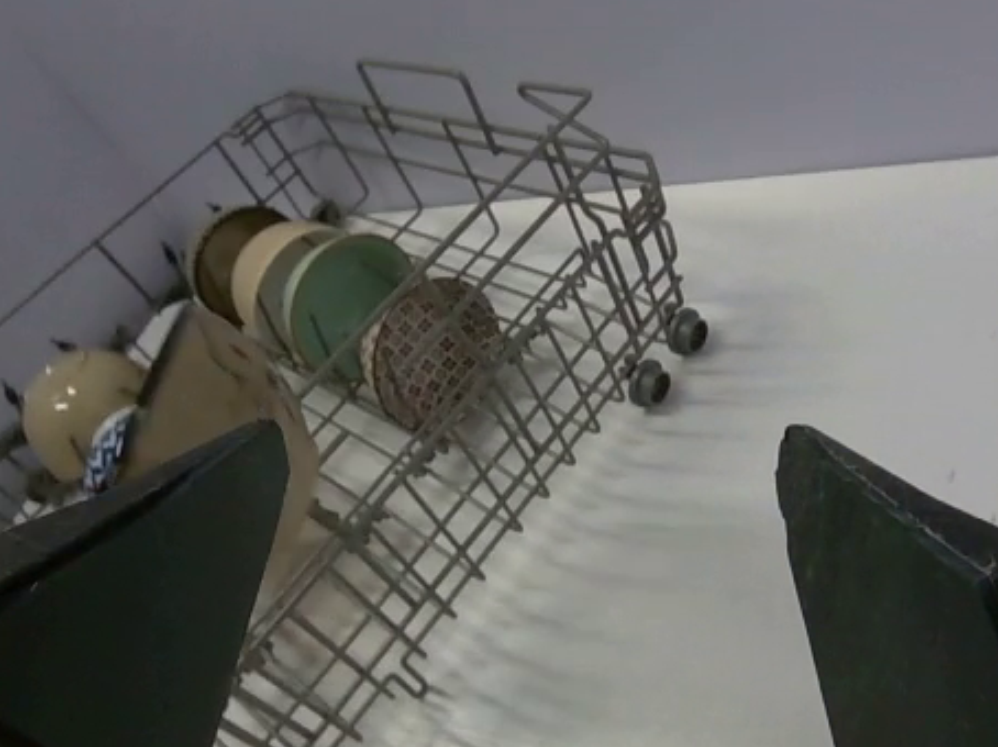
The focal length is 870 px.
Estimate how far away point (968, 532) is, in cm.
9.4
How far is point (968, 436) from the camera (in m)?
0.533
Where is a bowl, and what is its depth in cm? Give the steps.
Position in the image: (82, 387)
Endpoints: (36, 455), (112, 352)
Size in the image = √((112 - 36)² + (455 - 352)²) = 128 px
Actual size ≈ 9.7 cm
Distance = focal length · actual size / size in the image = 870 · 9.7 / 128 = 65.9 cm
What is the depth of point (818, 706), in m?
0.465
